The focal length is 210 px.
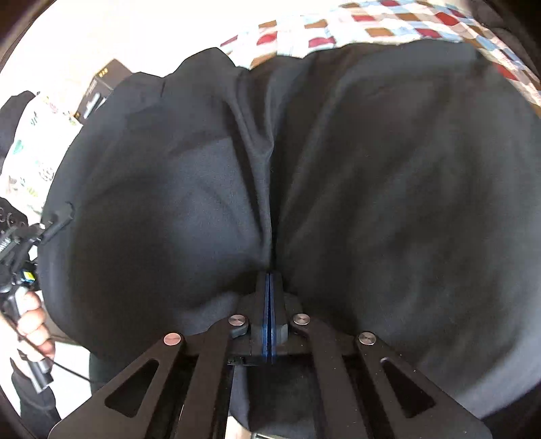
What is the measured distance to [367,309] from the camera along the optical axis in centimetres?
8.9

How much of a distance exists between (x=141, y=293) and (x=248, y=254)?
7.7cm

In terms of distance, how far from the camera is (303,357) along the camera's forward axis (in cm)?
6.4

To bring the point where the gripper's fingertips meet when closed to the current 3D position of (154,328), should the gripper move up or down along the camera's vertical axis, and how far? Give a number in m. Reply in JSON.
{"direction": "down", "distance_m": 0.026}

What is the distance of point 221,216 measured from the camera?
127 mm

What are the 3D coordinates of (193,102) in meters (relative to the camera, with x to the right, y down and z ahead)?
(-0.066, -0.108, 0.149)

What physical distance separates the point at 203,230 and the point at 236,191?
0.03m

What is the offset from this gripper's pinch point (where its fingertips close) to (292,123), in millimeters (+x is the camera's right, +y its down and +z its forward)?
(16, -110, 6)

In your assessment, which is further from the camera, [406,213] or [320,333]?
[406,213]

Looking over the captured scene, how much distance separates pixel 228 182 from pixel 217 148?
0.101 ft

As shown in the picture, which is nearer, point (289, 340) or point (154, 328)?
point (289, 340)

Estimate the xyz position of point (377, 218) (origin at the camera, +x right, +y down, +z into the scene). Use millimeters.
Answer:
(57, -4, 99)

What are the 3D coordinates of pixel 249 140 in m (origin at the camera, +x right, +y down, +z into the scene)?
(-0.013, -0.059, 0.134)

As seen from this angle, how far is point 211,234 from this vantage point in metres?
0.12

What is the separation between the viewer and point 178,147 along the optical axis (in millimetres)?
144

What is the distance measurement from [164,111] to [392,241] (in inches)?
8.18

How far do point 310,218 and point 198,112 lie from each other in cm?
12.7

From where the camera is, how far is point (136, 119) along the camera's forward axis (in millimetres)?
158

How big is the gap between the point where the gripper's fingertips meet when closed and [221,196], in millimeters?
64

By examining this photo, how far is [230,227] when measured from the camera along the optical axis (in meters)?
0.13

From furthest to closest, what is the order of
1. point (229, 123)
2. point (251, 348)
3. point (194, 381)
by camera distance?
1. point (229, 123)
2. point (251, 348)
3. point (194, 381)

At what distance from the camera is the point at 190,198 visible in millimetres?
130

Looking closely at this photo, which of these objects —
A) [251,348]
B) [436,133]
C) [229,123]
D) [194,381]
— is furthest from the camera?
[229,123]

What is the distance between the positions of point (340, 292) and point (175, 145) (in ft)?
0.51

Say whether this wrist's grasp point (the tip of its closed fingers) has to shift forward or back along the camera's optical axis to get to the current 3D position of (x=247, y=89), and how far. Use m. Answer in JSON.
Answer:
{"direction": "forward", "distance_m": 0.021}

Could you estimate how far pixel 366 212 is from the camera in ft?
0.33
